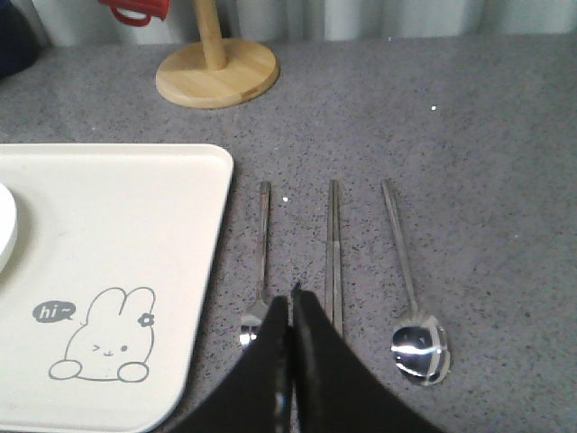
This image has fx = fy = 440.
L/R of the spoon seen at 419,346 w.r.t. gripper: Right
camera range to the spoon seen at 419,346: 0.293 metres
L/R of the fork handle seen at 265,185 w.r.t. gripper: Left
gap fingertips the tray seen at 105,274: 0.275 metres
